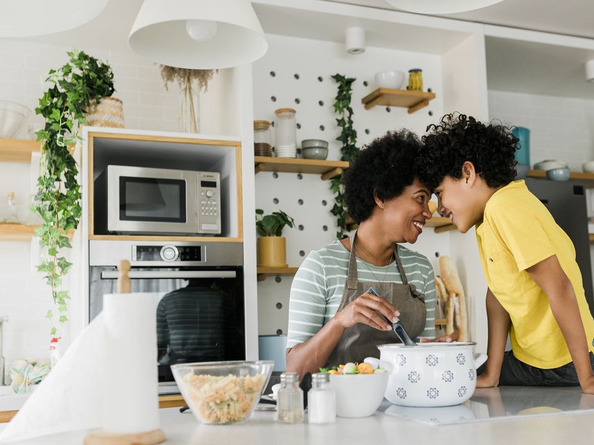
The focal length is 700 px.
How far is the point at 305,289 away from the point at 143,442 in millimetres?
1184

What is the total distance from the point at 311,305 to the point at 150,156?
60.6 inches

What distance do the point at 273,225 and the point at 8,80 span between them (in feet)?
5.61

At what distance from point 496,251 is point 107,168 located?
1860 mm

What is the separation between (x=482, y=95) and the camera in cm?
383

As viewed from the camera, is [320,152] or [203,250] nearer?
[203,250]

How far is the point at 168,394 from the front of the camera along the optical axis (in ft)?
9.80

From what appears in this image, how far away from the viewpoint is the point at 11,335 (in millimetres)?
3764

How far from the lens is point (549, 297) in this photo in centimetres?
166

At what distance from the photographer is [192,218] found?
10.4 feet

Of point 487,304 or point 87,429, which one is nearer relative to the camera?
point 87,429

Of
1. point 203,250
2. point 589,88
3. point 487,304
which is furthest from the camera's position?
point 589,88

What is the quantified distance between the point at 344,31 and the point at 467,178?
2.02m

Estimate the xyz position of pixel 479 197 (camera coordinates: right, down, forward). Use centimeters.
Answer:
(53, -7, 203)

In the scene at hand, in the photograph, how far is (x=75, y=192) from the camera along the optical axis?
121 inches

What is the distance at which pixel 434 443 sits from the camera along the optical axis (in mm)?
1028

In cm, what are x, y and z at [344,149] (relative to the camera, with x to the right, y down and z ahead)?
(26, -39, 379)

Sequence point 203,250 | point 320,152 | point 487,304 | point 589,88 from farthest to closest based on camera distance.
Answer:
point 589,88 → point 320,152 → point 203,250 → point 487,304

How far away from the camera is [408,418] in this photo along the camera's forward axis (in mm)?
1273

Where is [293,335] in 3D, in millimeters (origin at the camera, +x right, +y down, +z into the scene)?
(-10, 350, 2163)

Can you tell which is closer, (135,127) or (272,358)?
(272,358)

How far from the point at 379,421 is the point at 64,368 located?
0.55 meters

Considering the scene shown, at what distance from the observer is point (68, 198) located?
120 inches
